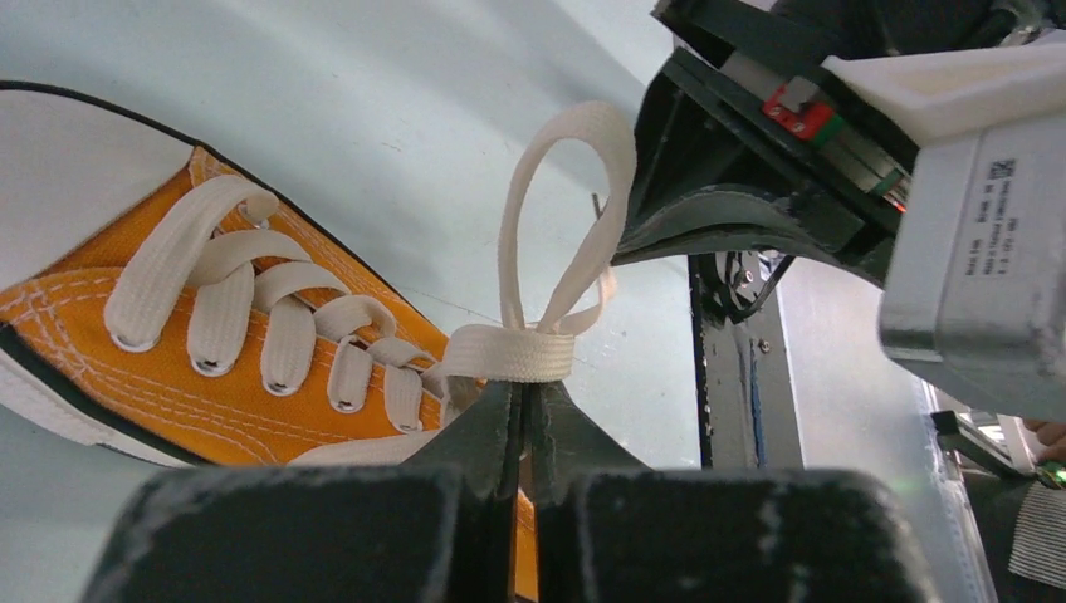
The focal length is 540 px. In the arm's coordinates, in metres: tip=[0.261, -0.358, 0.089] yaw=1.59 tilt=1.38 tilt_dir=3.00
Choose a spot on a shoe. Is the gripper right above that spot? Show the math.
Shoe: pixel (77, 338)
Going straight down, the gripper lands at: (392, 420)
Offset right in the picture ≈ -0.096 m
Offset up in the picture ≈ -0.005 m, after correcting for the viewing angle (in raw pixels, the point is above the landing spot)
Picture right, in the arm's axes = (cos(yaw), sin(yaw)) = (cos(1.59), sin(1.59)) = (-0.019, 1.000)
Picture up, in the arm's axes = (-sin(yaw), cos(yaw)) = (-1.000, -0.019)
Move = offset right × picture right + offset up × picture up = -0.096 × (-0.019, 1.000) + (-0.005) × (-1.000, -0.019) = (0.007, -0.096) m
Target = tip + move = (0.261, -0.358) + (0.007, -0.096) = (0.268, -0.454) m
Distance to move = √(0.007² + (-0.096)²) = 0.096 m
Lined up (within 0.02 m)? 0.096 ≥ 0.02, so no
